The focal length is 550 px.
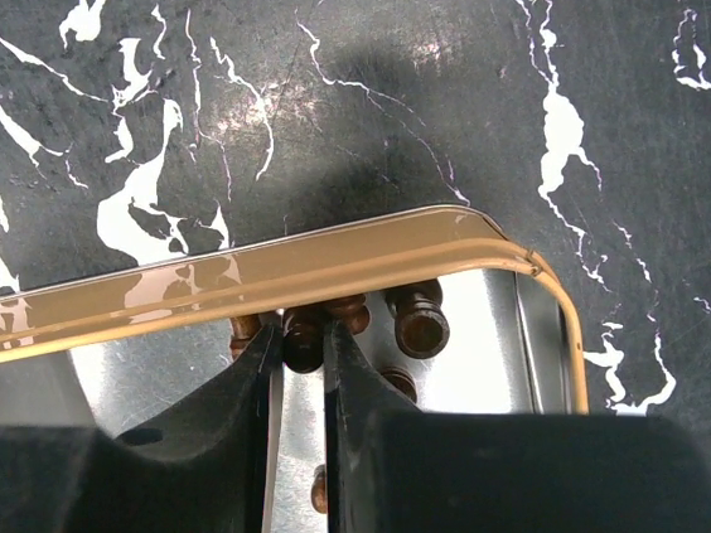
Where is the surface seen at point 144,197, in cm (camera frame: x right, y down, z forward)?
(-6.4, -2.1, 16.2)

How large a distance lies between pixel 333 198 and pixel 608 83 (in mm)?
82

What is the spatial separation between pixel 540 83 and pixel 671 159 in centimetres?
4.4

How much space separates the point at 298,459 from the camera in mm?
184

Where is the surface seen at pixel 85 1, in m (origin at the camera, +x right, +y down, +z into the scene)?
(-0.075, -0.073, 0.147)

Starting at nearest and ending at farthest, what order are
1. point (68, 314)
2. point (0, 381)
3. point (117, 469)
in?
point (117, 469)
point (68, 314)
point (0, 381)

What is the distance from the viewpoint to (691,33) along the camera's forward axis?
148mm

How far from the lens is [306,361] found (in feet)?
0.473

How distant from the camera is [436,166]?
15.9 cm

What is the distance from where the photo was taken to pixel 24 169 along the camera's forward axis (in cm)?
16.0

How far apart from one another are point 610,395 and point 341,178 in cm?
11.1

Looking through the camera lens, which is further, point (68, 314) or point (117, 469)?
point (68, 314)

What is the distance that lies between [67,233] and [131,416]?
6.4 cm

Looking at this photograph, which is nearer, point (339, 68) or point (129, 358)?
point (339, 68)

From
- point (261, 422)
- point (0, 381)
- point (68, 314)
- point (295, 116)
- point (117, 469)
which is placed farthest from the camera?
point (0, 381)

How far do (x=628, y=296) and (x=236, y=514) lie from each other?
0.142 m

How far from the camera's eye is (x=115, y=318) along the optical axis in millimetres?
119

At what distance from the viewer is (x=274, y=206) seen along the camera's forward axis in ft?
0.533

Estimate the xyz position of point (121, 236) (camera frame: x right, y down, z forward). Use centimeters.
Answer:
(-7.2, -0.9, 16.5)

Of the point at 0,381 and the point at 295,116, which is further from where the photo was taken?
the point at 0,381

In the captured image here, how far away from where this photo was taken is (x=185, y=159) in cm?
15.9

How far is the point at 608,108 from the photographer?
0.505 ft

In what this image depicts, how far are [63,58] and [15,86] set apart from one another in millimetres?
17
